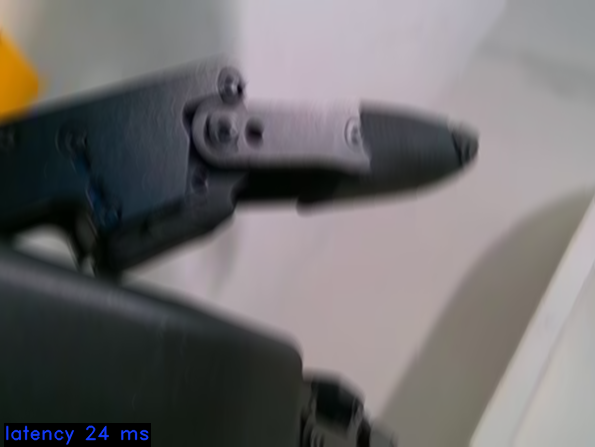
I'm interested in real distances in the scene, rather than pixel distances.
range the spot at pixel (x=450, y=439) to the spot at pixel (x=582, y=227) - 34 cm
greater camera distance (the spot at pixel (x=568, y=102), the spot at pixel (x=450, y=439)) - The spot at pixel (x=568, y=102)
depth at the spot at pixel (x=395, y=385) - 79 cm
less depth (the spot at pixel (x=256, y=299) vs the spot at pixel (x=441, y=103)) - The spot at pixel (x=256, y=299)
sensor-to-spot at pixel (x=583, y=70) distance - 111 cm
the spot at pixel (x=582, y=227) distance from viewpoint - 69 cm
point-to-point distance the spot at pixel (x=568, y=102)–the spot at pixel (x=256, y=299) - 83 cm
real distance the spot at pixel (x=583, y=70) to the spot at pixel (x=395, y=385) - 79 cm
